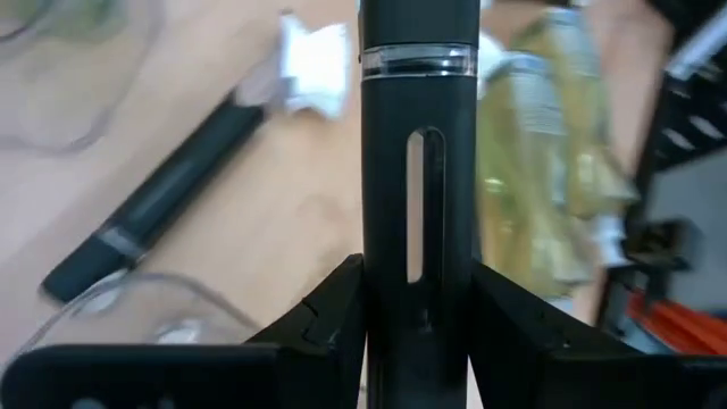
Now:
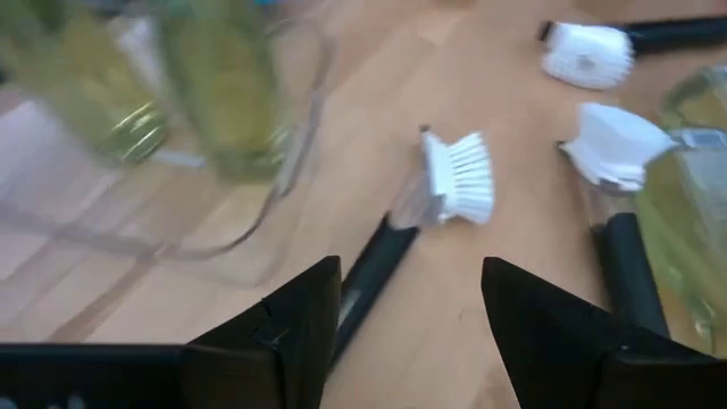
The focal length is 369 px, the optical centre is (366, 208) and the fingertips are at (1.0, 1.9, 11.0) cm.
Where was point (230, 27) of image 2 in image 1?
out of view
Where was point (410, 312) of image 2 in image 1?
[250, 196]
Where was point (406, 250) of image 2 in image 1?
[250, 131]
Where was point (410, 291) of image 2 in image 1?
[252, 176]
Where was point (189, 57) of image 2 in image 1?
out of view
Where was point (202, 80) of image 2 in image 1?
out of view
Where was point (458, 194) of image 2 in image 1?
[310, 80]
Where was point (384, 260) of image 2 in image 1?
[223, 136]
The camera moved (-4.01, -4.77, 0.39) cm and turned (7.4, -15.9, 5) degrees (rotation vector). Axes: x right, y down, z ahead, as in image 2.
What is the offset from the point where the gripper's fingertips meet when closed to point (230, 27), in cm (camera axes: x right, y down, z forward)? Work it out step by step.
Same point in image 1: out of view, so can't triangulate
Depth: about 21.1 cm
Right of the camera: about -7.9 cm
Down from the camera: about -10.5 cm
From the fingertips = (right, down, depth) - fingertips = (-7.9, -10.5, 21.1) - (1.0, 1.9, 11.0) = (-8.9, -12.4, 10.1) cm
Would closing now pinch that exact spot? no
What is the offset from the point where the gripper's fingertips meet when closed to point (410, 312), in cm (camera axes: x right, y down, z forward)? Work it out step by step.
Same point in image 1: (250, 196)
Lens distortion: small
Corrected for the turn = (250, 196) rotated by (-7.4, 15.9, -5) degrees = (357, 249)
Disparity in y = 249 - 312 = -63 px
Pixels from centre = 249 - 208 = 41 px
Depth = (focal length * move down - pixels from centre * move ahead) / disparity = (369 * (-4.77) - 41 * 0.39) / (-63) = (-1760.13 - 15.99) / (-63) = -1776.12 / (-63) = 28.2 cm
Right of the camera = (x - centre x) * depth / focal length = (410 - 366) * 28.2 / 369 = 3.4 cm
Down from the camera = (y - centre y) * depth / focal length = (312 - 208) * 28.2 / 369 = 7.9 cm
From the fingertips = (right, down, depth) - fingertips = (3.4, 7.9, 28.2) - (1.0, 1.9, 11.0) = (2.4, 6.0, 17.2) cm
Would closing now pinch that exact spot? no
